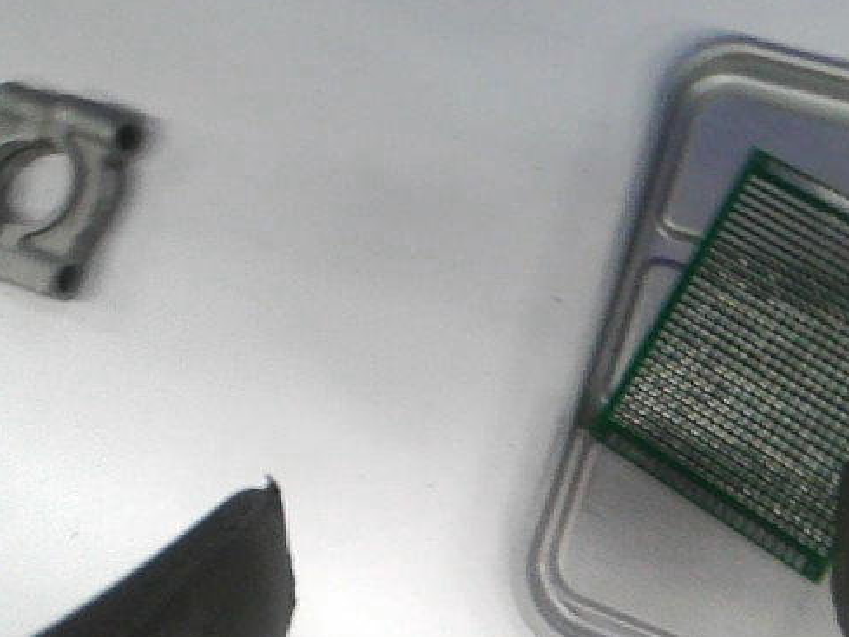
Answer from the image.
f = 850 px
In this wrist-cam shot, is the silver tray located at x=648, y=592 right of the fingers?
A: Yes
B: No
Answer: A
Estimate the vertical offset, in the gripper's own frame, from the end-effector axis to the silver tray located at x=648, y=592.
A: up: 59 millimeters
B: down: 59 millimeters
Answer: B
What distance along the pointing axis separates the jaws from the silver tray located at x=648, y=592?
A: 63 millimeters
B: 35 millimeters
Answer: A
